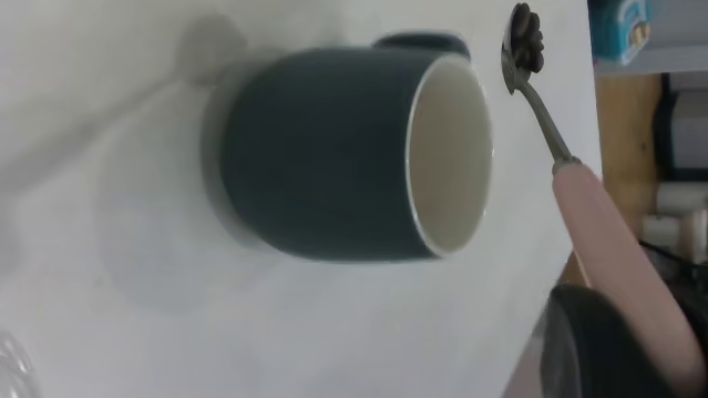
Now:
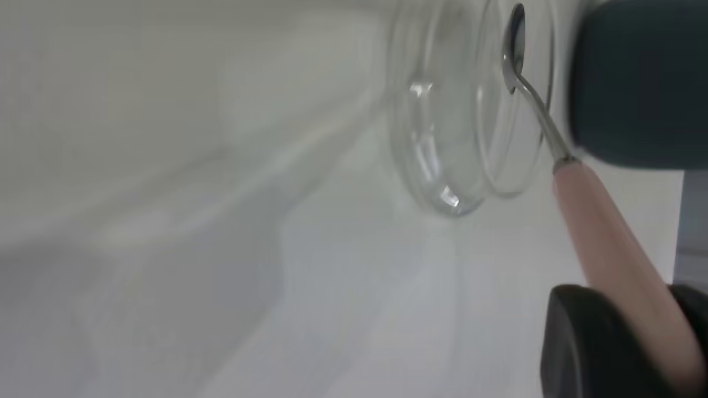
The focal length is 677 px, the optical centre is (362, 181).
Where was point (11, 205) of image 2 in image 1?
out of view
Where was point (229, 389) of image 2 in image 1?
out of view
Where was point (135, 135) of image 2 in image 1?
out of view
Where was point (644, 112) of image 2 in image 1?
[299, 233]
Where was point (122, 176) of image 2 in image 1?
out of view
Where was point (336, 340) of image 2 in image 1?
out of view
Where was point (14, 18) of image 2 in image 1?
out of view
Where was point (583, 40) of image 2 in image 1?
[225, 138]
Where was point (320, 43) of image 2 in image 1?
out of view
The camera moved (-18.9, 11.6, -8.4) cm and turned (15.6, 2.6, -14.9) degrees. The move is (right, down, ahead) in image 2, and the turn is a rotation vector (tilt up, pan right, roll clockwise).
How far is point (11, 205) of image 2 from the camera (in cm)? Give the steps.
Same point in image 1: out of view, so can't triangulate
Depth by eye ≈ 11.0 cm
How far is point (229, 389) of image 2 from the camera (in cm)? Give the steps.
Same point in image 1: out of view, so can't triangulate
Depth by eye ≈ 16.1 cm
